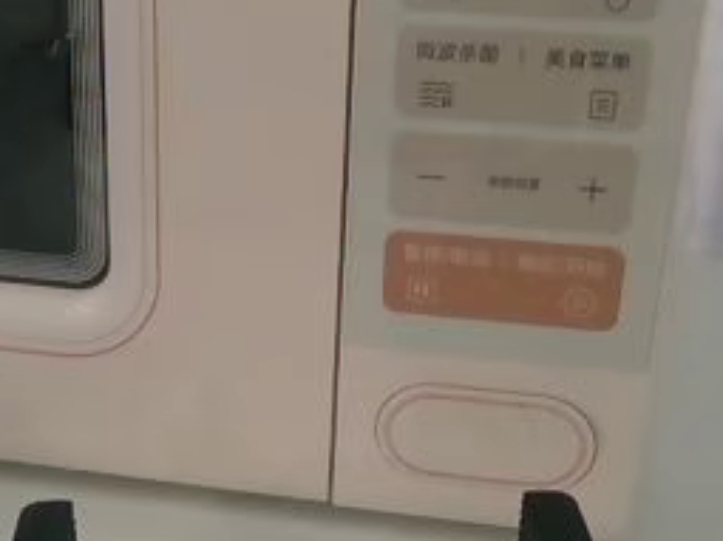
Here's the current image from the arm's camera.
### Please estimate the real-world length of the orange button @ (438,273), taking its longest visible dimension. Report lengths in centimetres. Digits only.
5.8

